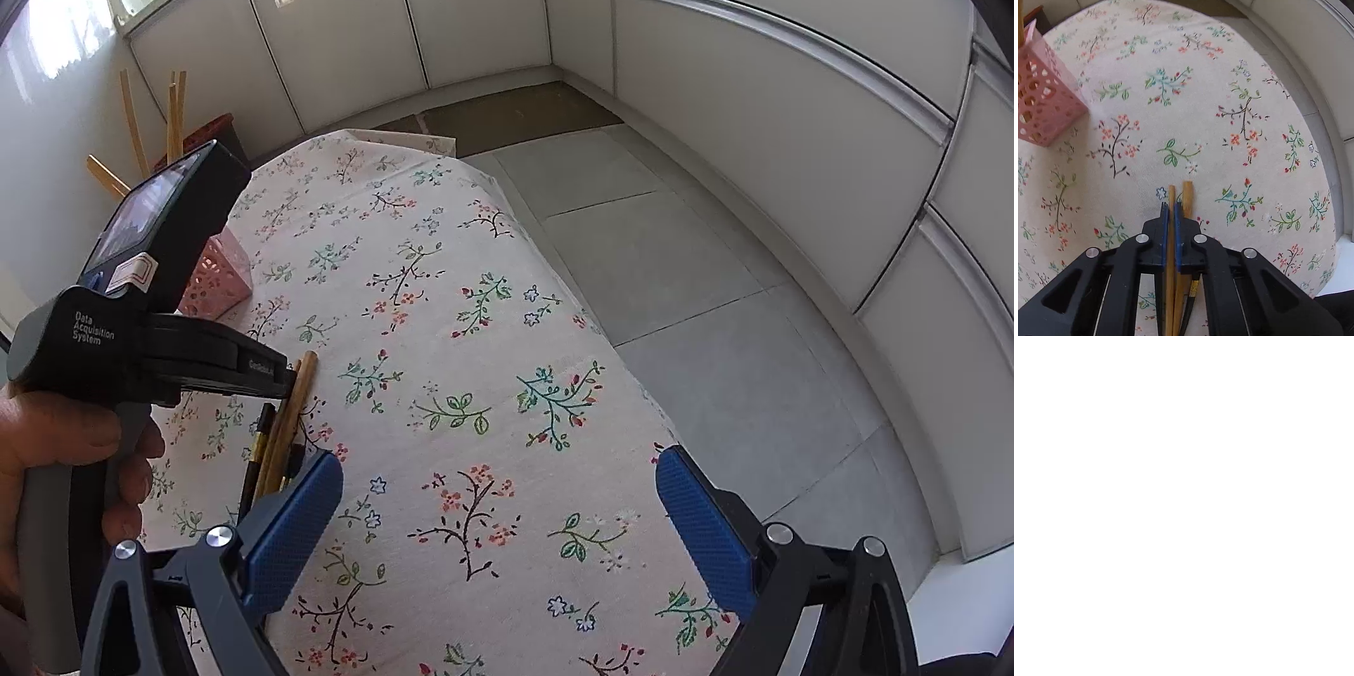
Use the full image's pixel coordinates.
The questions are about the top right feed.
Could you work out the distance between the dark utensil located at (1195, 284) and the surface at (1200, 64)? -> Around 21.4cm.
what's the real distance the surface at (1259, 174) to the floral tablecloth located at (1198, 103) -> Just about 8.4cm.
Camera-to-dark utensil located at (1195, 284) range? -> The dark utensil located at (1195, 284) sits about 11.2cm away.
What distance separates the surface at (1188, 224) from the surface at (1100, 191)? -> I get 8.0cm.
In this picture, how far from the camera is the floral tablecloth located at (1198, 103)? -> About 13.8cm.
depth check: the surface at (1188, 224) beyond the surface at (1215, 93)? -> no
